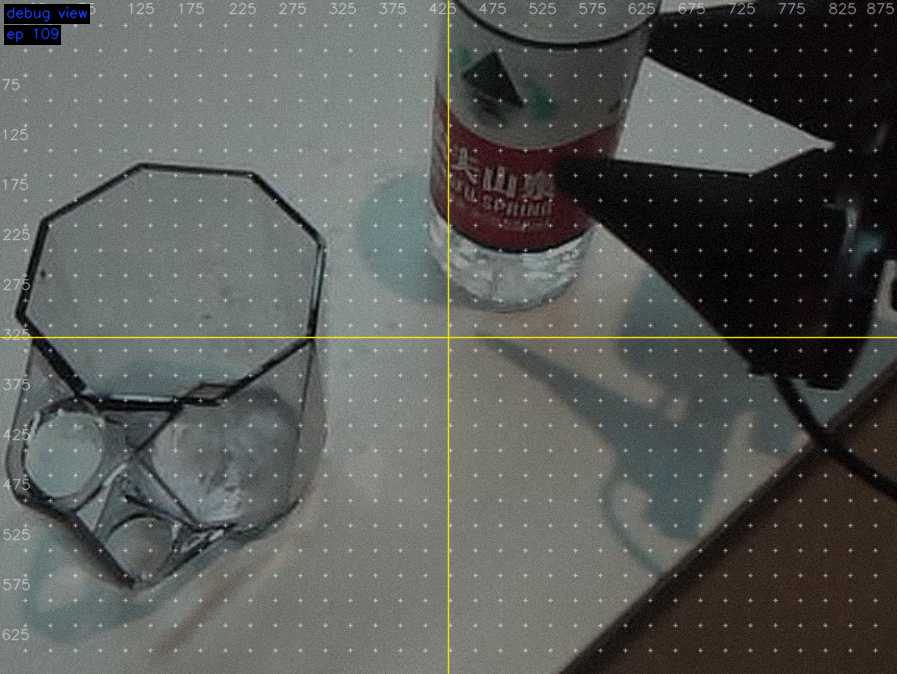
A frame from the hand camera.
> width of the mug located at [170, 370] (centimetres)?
7.9 cm
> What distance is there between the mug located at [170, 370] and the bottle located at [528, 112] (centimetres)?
15.5 cm
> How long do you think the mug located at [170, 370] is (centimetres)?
13.2 cm
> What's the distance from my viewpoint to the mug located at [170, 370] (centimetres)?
37.9 cm
